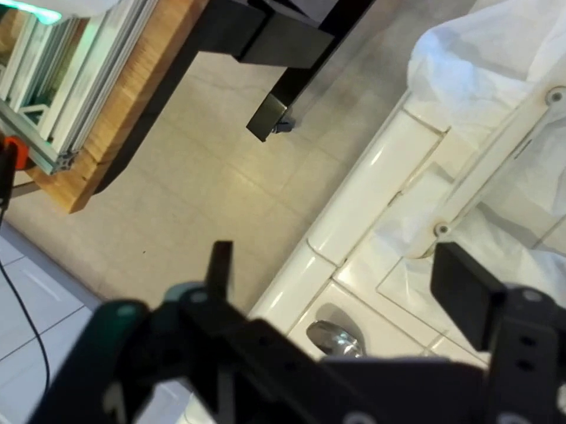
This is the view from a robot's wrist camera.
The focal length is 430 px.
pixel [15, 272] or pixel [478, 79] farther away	pixel [15, 272]
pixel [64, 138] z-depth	0.5 metres
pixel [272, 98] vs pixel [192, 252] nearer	pixel [272, 98]
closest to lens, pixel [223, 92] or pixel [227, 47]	pixel [227, 47]
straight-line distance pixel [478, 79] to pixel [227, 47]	0.4 metres
